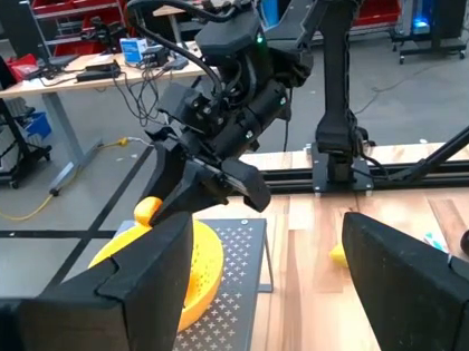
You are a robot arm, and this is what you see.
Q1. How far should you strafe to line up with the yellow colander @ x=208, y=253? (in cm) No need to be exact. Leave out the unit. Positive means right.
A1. -4

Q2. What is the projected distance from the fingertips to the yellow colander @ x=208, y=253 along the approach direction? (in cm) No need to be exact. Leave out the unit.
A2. 24

